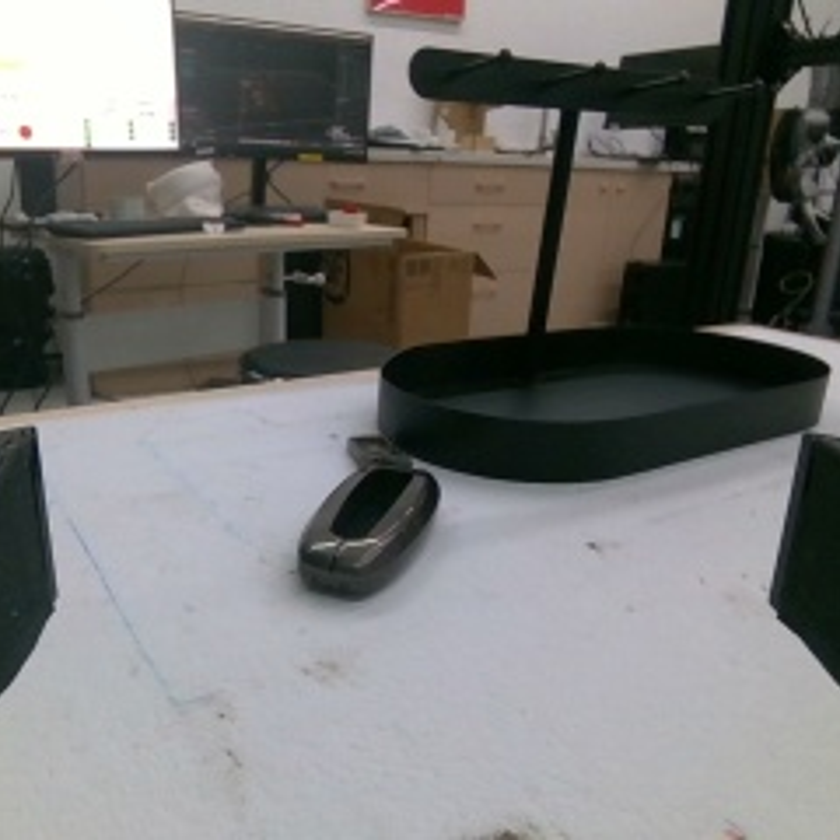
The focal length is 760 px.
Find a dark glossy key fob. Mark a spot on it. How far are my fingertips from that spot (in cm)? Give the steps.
Where the fingertips would meet: at (401, 470), depth ≈ 11.4 cm
Dark glossy key fob: at (376, 516), depth ≈ 27.8 cm
Forward = object depth − fingertip depth = 27.8 − 11.4 = 16.4 cm
Right of the fingertips ≈ 0.5 cm
Down from the fingertips ≈ 2.8 cm
Total distance = √(forward² + right² + down²) = √(16.4² + 0.5² + 2.8²) = 16.6 cm
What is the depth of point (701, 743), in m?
0.190
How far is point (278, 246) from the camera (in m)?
1.603
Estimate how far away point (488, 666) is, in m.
0.219
